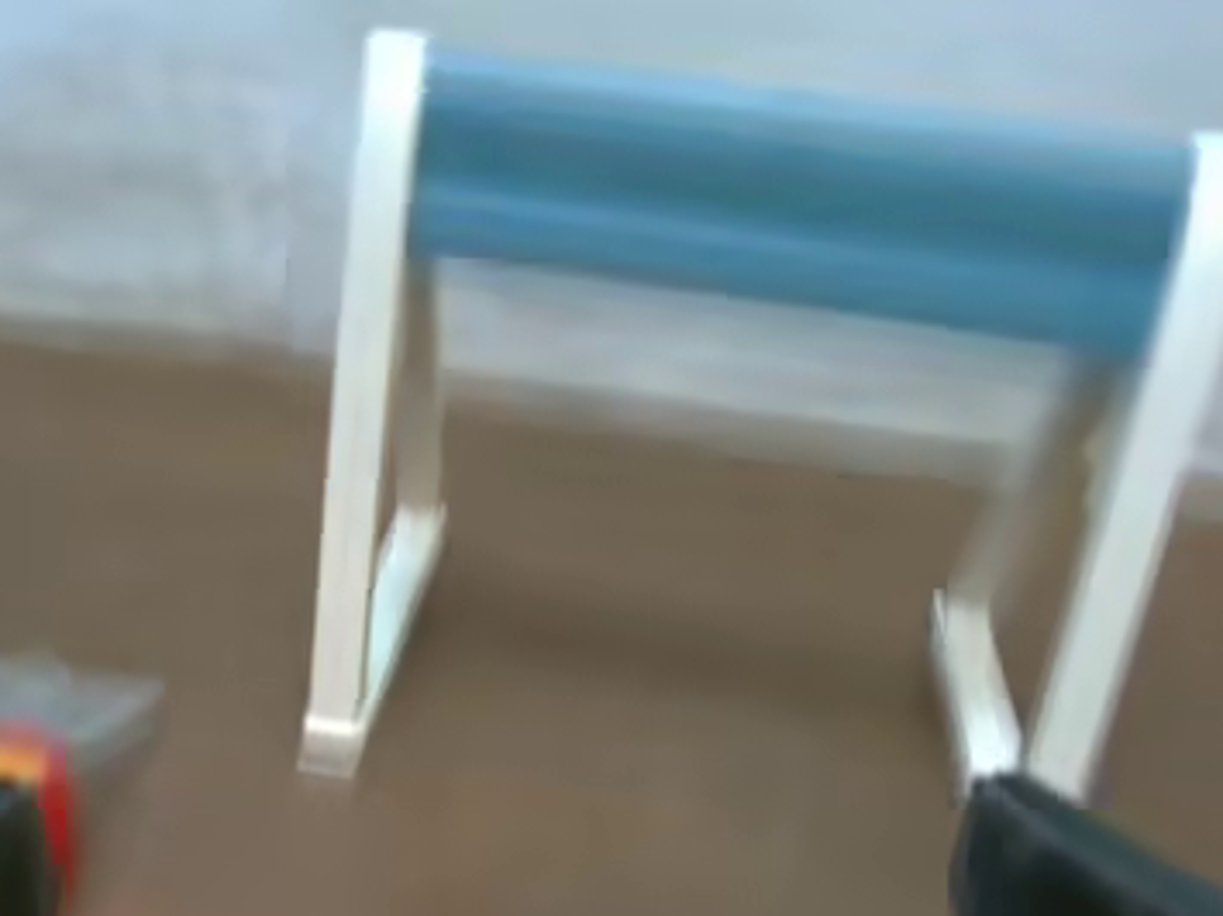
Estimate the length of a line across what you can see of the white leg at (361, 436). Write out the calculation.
True size ≈ 30.0 cm
Opposite edges: (332, 773), (396, 32)
Apparent size = √((396 − 332)² + (773 − 32)²) = 744 px
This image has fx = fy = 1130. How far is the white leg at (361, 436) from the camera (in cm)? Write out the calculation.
Distance = focal length × true size / apparent size = 1130 × 30.0 / 744 = 45.6 cm
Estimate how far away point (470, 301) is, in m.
0.745
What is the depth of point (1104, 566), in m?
0.410
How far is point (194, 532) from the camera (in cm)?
60.4
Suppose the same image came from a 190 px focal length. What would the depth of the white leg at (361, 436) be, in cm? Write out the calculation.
Distance = focal length × true size / apparent size = 190 × 30.0 / 744 = 7.7 cm
